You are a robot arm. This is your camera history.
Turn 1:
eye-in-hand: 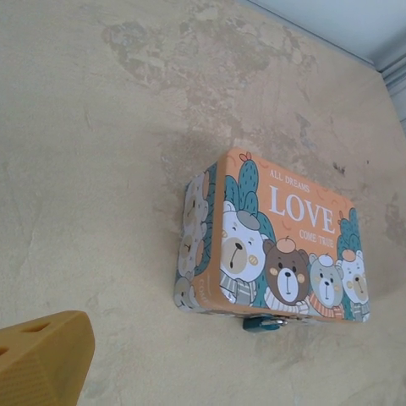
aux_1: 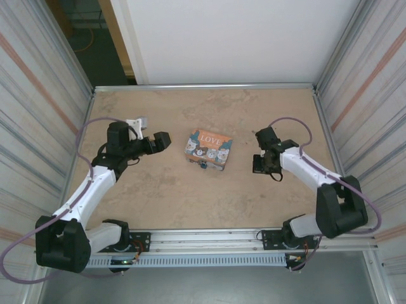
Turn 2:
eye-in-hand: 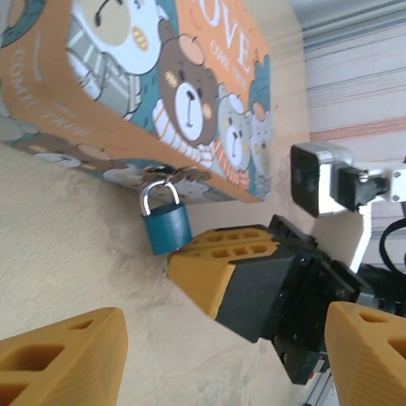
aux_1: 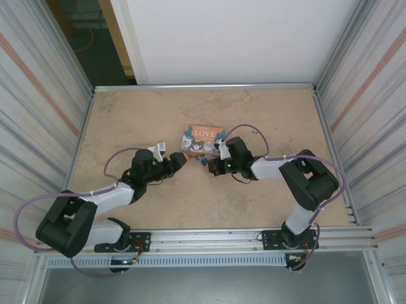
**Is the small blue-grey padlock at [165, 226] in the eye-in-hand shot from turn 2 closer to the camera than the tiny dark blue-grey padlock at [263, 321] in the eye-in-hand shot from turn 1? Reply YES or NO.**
YES.

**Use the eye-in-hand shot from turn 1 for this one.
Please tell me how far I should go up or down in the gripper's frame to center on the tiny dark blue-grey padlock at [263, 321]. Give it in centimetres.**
15.0 down

